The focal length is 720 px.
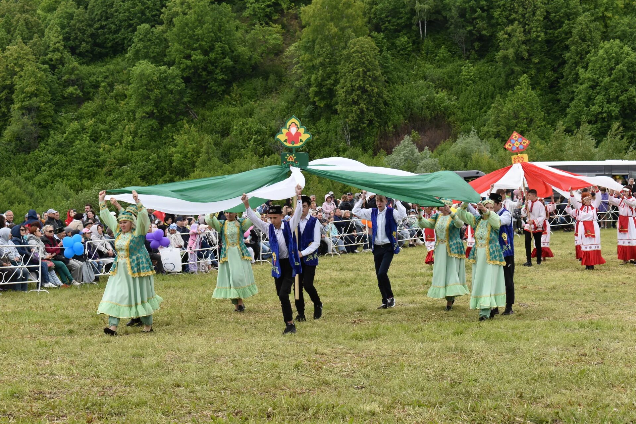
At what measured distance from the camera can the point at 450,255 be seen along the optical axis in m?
12.0

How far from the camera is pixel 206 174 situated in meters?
37.5

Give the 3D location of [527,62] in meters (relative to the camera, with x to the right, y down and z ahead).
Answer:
(14.70, -10.51, 50.28)

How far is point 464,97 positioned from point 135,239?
4091 cm

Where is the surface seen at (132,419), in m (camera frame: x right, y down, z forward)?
(-1.61, 1.80, 6.20)

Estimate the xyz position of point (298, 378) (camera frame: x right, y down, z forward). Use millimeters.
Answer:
(-204, 1720, 7395)

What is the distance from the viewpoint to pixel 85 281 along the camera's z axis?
50.7 ft

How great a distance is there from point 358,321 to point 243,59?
146 feet

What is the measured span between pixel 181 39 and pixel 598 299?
44.0m

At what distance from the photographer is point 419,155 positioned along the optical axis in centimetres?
3631

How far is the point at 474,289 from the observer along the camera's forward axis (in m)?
10.9

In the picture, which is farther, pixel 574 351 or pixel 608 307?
pixel 608 307

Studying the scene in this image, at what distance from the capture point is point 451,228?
12.1 metres

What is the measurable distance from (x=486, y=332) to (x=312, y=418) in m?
3.89

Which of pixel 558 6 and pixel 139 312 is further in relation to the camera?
pixel 558 6

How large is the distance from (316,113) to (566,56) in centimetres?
1732

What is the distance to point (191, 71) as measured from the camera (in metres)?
51.1

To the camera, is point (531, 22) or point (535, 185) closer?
point (535, 185)

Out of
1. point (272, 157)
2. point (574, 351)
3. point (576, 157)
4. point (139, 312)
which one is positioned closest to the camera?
point (574, 351)

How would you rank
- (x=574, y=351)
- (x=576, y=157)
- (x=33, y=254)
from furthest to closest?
(x=576, y=157)
(x=33, y=254)
(x=574, y=351)

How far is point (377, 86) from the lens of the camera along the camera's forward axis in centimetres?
4628

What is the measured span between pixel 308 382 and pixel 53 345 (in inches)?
147

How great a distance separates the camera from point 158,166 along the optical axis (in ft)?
146
